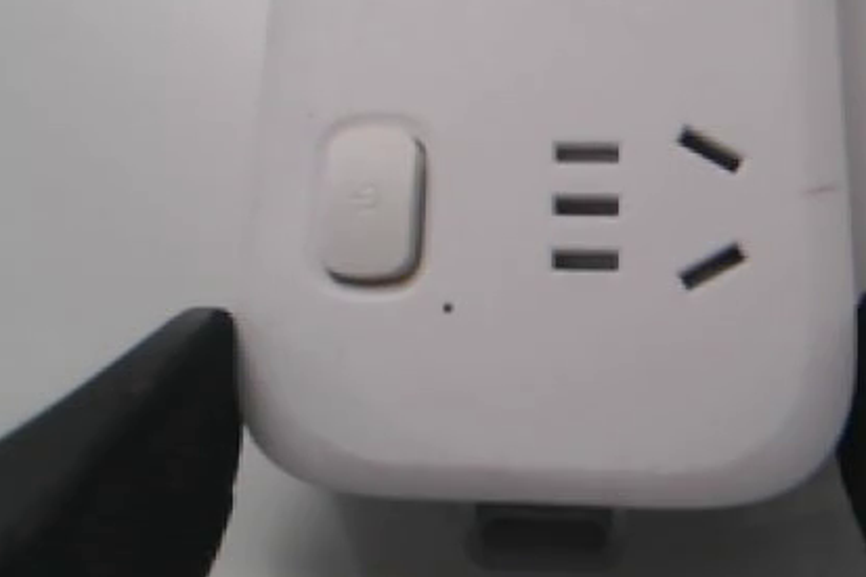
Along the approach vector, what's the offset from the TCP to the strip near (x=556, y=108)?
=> ~11 millimeters
